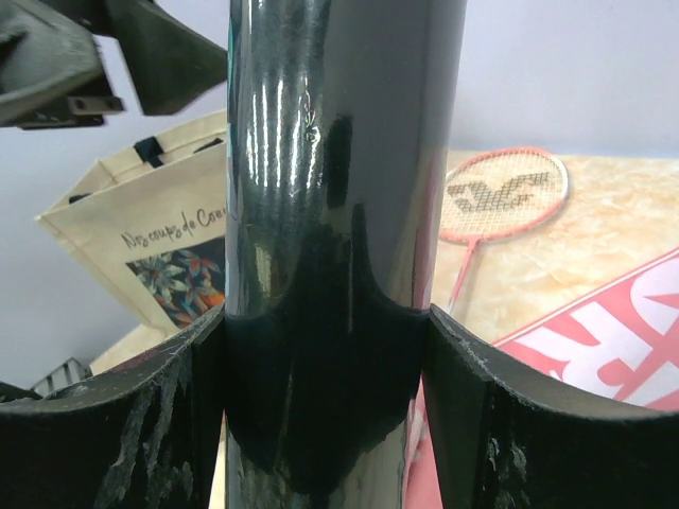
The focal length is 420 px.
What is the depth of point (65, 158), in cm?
65.2
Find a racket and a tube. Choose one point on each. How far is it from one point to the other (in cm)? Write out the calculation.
Racket: pixel (505, 191), depth ≈ 59.6 cm
Tube: pixel (343, 84), depth ≈ 9.0 cm
Difference in the image plane ≈ 24.5 cm
Depth difference = 59.6 - 9.0 = 50.6 cm
Straight-line distance = sqrt(difference in the image plane^2 + depth difference^2) = sqrt(24.5^2 + 50.6^2) = 56.2 cm
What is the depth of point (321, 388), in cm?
10.7
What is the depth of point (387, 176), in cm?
9.8
